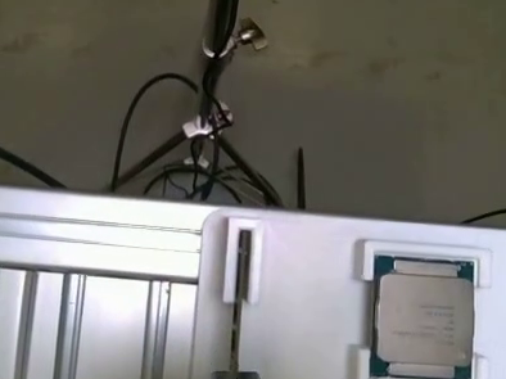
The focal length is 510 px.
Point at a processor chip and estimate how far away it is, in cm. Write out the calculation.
Pixel: (424, 298)
Endpoints: (420, 377), (427, 259)
Apparent size = √((427 - 420)² + (377 - 259)²) = 118 px
Actual size ≈ 5.1 cm
Depth = focal length · actual size / apparent size = 510 · 5.1 / 118 = 22.0 cm
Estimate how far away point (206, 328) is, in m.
0.229
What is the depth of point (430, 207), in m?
1.116
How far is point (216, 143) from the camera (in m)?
0.733
